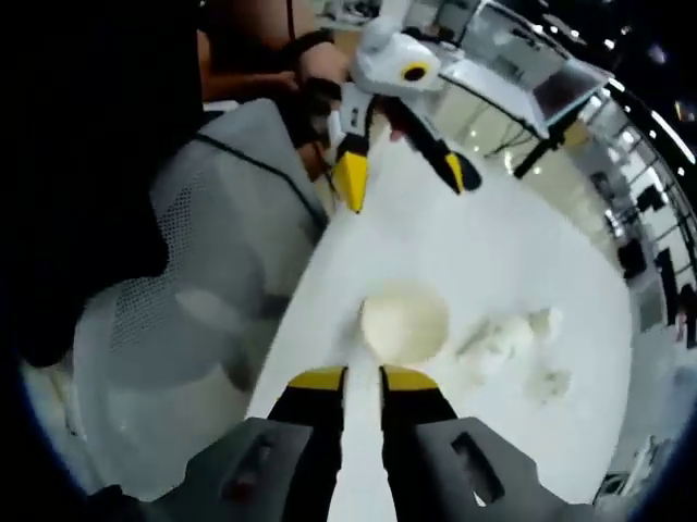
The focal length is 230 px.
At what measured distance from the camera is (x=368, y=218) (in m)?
0.313

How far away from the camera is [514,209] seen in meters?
0.396

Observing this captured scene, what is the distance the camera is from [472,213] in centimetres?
35.9

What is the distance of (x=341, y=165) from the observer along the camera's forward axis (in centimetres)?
17.3

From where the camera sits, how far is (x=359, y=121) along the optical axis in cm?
17.6

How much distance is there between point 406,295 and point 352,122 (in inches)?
6.13

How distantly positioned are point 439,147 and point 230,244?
0.247 m

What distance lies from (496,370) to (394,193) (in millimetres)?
283

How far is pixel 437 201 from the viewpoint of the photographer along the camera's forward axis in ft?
1.152

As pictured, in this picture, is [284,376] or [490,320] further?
[490,320]

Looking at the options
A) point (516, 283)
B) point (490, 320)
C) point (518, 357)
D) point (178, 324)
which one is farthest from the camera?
point (516, 283)

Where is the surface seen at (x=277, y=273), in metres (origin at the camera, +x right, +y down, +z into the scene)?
(-0.105, 0.011, 0.280)

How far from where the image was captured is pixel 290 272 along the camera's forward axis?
0.987 feet

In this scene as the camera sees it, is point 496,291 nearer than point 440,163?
No

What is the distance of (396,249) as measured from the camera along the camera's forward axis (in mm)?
302

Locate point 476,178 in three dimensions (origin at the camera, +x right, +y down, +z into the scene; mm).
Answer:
(219, -162, 375)

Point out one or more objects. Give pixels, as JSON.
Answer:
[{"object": "grey mesh chair", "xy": [185, 294]}]

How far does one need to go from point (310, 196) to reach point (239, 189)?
11.3cm
